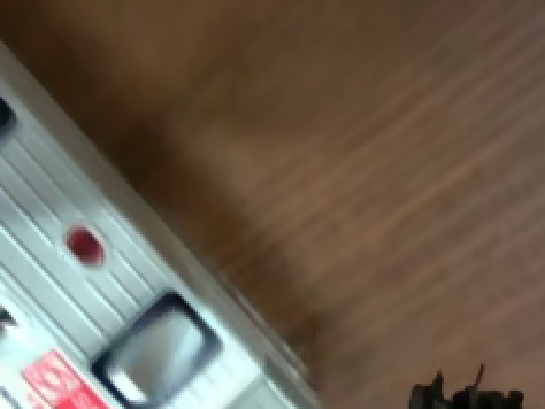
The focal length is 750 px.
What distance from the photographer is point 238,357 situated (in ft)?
0.457

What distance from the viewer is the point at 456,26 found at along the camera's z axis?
14.2 centimetres

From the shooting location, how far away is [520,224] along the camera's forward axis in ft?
0.512

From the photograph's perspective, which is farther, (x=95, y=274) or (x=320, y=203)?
(x=320, y=203)

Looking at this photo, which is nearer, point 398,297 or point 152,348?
point 152,348

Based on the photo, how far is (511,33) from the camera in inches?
5.67

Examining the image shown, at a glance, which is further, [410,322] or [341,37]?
[410,322]

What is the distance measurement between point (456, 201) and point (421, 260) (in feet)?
0.044

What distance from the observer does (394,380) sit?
16.5 centimetres

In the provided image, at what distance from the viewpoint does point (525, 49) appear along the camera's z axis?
145 mm

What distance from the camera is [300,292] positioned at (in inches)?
6.15

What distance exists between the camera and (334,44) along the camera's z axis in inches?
5.54

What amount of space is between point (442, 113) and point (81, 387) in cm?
8.2

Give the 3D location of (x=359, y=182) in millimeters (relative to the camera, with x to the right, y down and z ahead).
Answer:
(16, -4, 150)

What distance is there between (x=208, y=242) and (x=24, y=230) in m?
0.040

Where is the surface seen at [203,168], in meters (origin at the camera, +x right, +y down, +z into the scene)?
(-0.014, -0.007, 0.146)

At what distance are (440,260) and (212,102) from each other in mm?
54

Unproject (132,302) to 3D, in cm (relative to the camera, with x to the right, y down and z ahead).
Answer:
(-2.5, 1.7, 13.1)

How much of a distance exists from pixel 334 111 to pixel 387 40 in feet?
0.052

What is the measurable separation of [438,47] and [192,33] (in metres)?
0.044

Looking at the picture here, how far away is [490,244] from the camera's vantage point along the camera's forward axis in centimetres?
15.7
